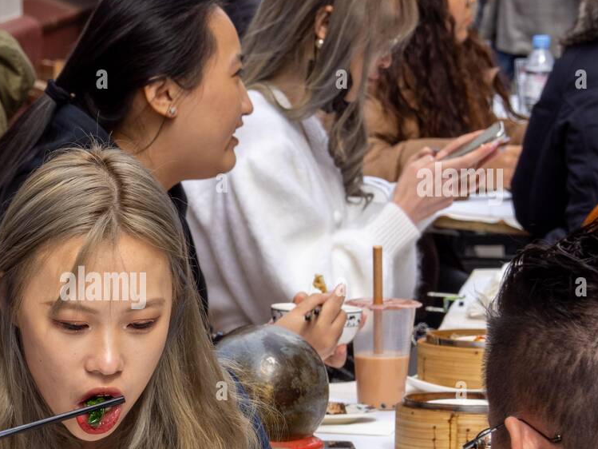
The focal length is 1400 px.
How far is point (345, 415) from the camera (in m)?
2.824
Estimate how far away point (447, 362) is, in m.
2.891
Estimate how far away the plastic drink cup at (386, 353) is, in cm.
287.5
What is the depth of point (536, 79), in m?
6.262
